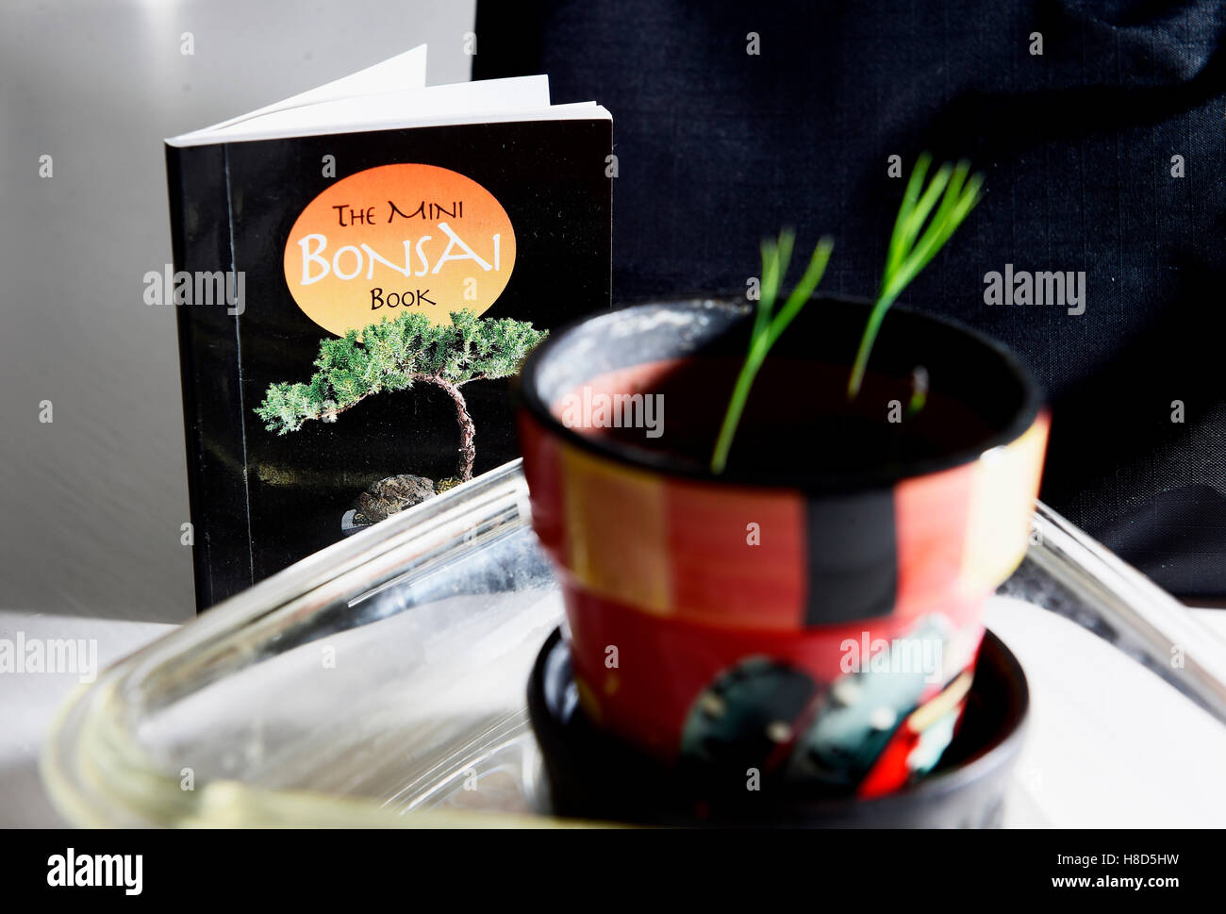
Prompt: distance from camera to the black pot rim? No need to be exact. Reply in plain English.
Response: It's roughly 0.21 m from the lens.

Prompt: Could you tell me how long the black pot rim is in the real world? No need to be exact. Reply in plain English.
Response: It measures roughly 0.06 m.

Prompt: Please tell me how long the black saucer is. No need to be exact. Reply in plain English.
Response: It comes to about 0.06 m.

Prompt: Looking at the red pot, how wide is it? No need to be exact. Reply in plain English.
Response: 0.06 m

